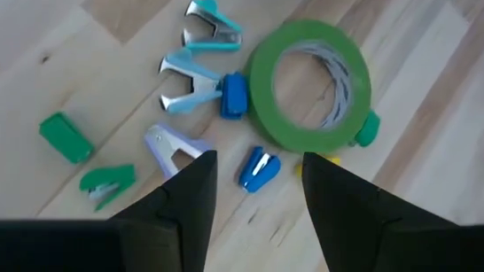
After a quarter turn clockwise, is the lilac staple remover at (175,145) above or below the green block at (66,137)?
Answer:
Below
Suppose the green block at (66,137) stays put and the small blue stapler at (259,168) is blown toward it. Would the small blue stapler at (259,168) drift to the right in the photo?
Answer:
No
Which side edge of the image is the small blue stapler at (259,168) not nearer to than the lilac staple remover at (175,145), right or left?
Answer:
Left
